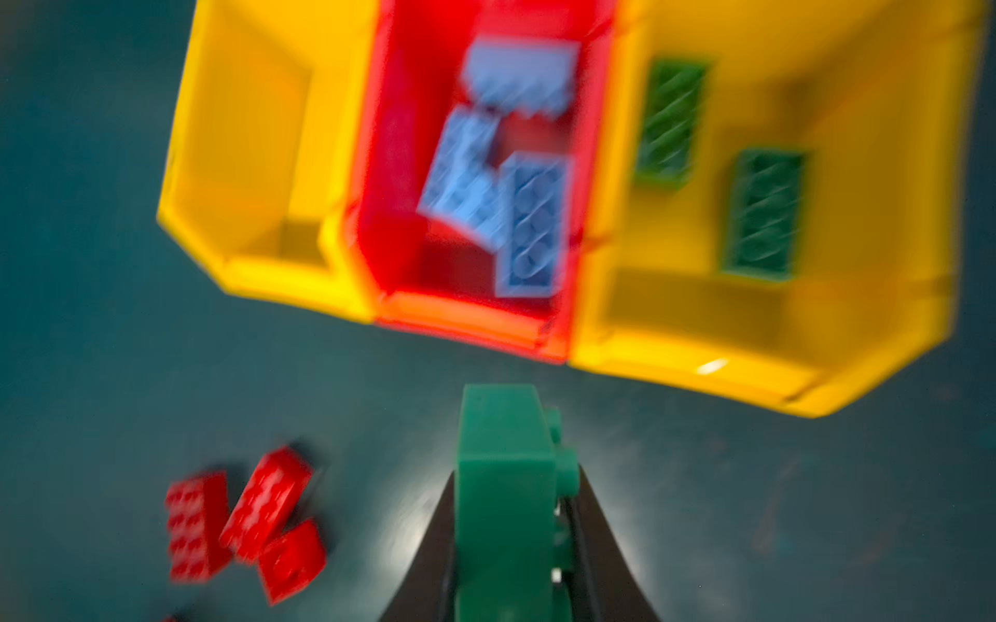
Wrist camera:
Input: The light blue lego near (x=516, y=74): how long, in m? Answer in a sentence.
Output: Measured end to end, the light blue lego near (x=516, y=74) is approximately 0.069 meters.
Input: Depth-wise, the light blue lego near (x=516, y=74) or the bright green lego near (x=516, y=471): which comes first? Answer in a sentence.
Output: For the light blue lego near (x=516, y=74) versus the bright green lego near (x=516, y=471), closer to the camera is the bright green lego.
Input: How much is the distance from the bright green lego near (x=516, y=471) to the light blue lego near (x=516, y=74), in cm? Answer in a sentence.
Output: The Euclidean distance from the bright green lego near (x=516, y=471) to the light blue lego near (x=516, y=74) measures 20.7 centimeters.
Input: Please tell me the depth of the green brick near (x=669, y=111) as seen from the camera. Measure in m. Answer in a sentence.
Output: In camera coordinates, the green brick near (x=669, y=111) has a depth of 0.199 meters.
